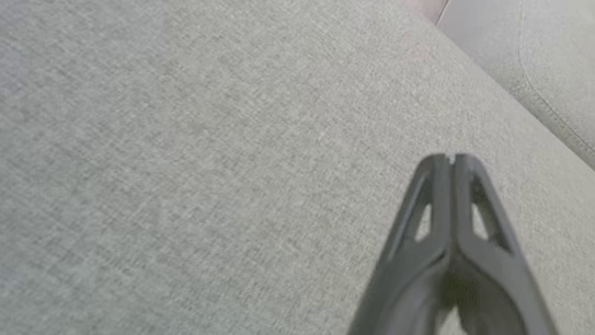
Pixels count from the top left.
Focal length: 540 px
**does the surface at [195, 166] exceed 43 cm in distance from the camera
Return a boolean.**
False

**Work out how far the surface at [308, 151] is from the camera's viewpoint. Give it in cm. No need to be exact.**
Its depth is about 22 cm.

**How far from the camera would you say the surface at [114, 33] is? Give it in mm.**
About 202 mm.

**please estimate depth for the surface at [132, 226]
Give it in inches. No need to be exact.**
It's about 7 in away.

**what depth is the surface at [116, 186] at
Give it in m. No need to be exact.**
0.17 m from the camera.

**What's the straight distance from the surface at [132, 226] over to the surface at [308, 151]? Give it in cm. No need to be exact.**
Estimated: 7 cm.

